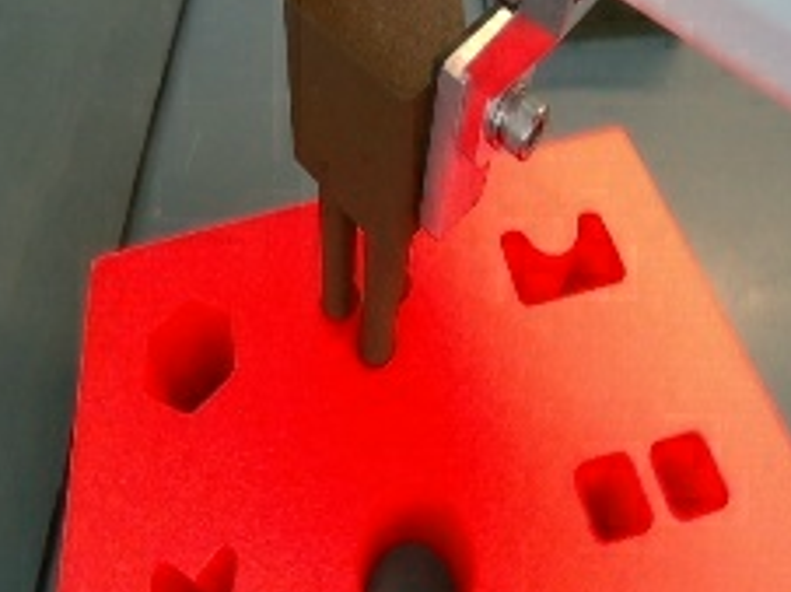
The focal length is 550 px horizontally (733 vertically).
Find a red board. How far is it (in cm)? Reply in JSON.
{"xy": [614, 495], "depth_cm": 17.9}
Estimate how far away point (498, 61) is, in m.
0.111
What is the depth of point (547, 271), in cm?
21.5
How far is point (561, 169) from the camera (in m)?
0.229
